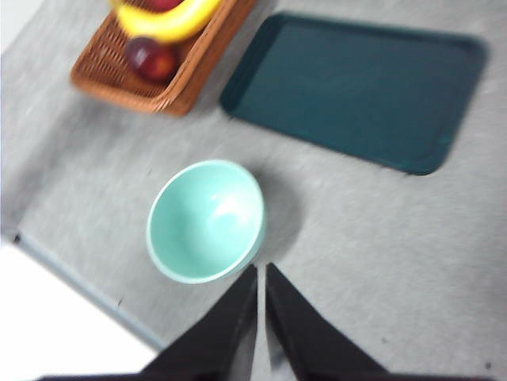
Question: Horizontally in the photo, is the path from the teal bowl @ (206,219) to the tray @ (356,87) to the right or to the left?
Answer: Right.

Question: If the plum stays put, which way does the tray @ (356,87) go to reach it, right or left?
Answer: Left.

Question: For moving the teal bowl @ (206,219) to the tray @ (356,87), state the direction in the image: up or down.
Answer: Up.

